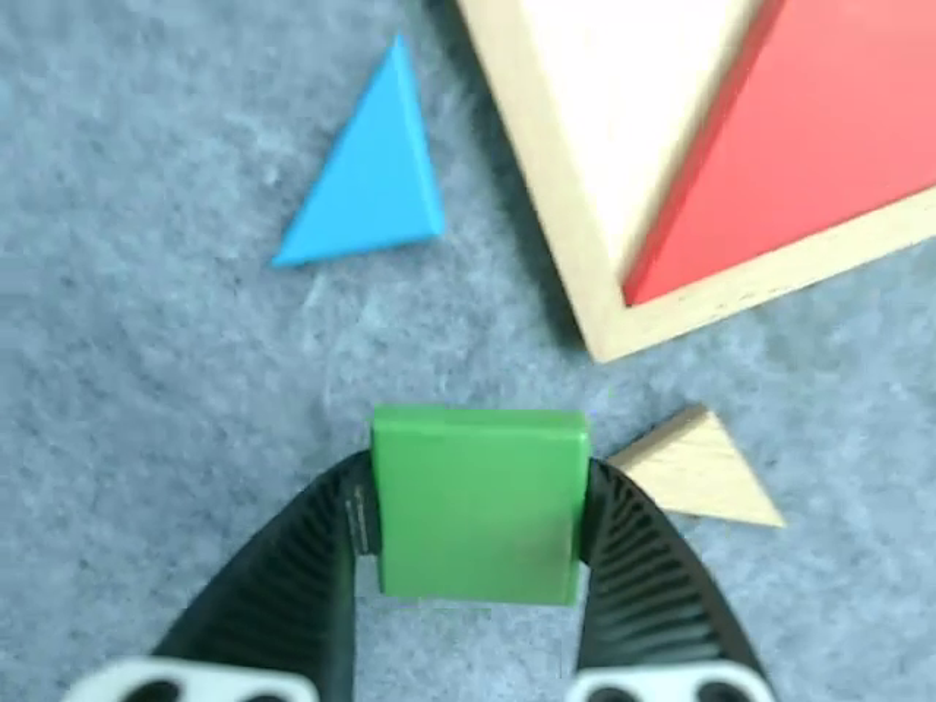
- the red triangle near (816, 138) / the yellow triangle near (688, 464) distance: 6.8cm
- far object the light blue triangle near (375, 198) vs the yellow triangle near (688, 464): the yellow triangle
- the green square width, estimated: 3.5cm
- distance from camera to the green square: 11.3cm
